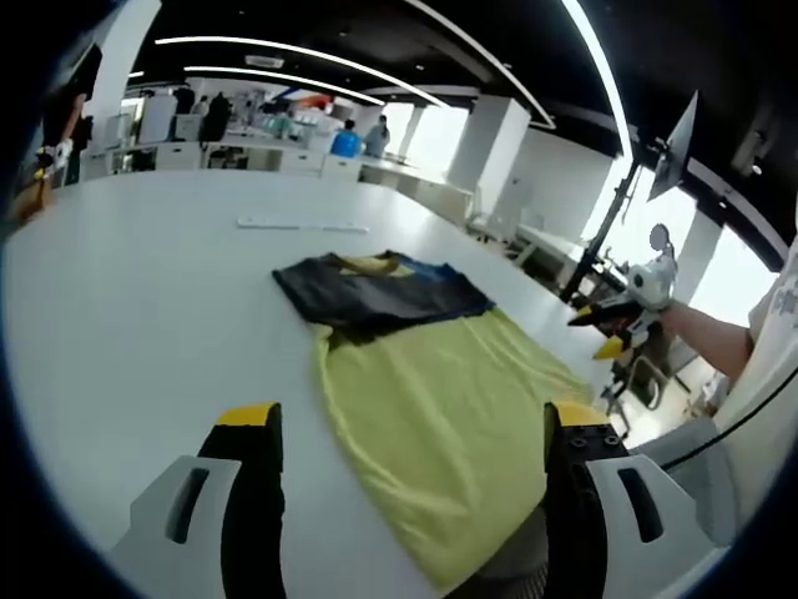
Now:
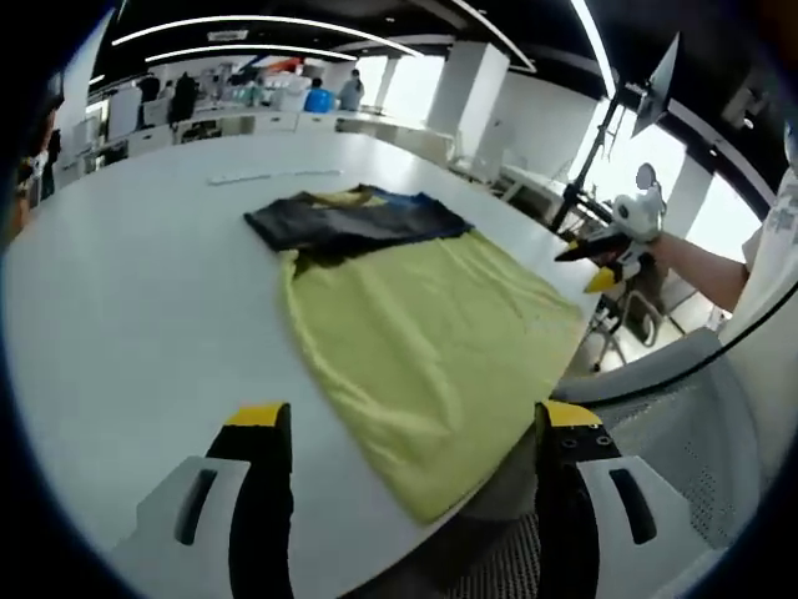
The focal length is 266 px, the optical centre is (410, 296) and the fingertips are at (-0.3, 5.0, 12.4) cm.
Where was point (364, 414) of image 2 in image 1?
[394, 497]
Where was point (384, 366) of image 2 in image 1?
[413, 451]
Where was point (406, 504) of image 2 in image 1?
[430, 574]
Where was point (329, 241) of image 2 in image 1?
[363, 320]
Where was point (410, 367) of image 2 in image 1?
[436, 453]
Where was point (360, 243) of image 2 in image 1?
[391, 322]
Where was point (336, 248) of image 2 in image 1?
[367, 326]
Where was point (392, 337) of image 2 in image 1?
[420, 423]
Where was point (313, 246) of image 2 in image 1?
[347, 324]
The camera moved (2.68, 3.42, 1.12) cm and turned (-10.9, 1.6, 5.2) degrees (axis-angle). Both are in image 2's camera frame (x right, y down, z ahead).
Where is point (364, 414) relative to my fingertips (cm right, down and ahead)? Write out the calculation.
Match in image 1: (394, 497)
Lens distortion: too large to triangulate
Depth ≈ 16.4 cm
Right of the camera ≈ -3.1 cm
Down from the camera ≈ 8.0 cm
Offset = (right, down, depth) - fingertips = (-3.1, 8.0, 16.4) - (-0.3, 5.0, 12.4) = (-2.8, 3.0, 4.0) cm
If I closed now, would that point be between the fingertips? no
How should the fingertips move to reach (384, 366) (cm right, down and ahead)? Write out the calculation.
Match in image 1: (413, 451)
Lens distortion: too large to triangulate
Depth ≈ 19.9 cm
Right of the camera ≈ -2.0 cm
Down from the camera ≈ 5.4 cm
Offset = (right, down, depth) - fingertips = (-2.0, 5.4, 19.9) - (-0.3, 5.0, 12.4) = (-1.7, 0.4, 7.5) cm
If I closed now, would that point be between the fingertips? no
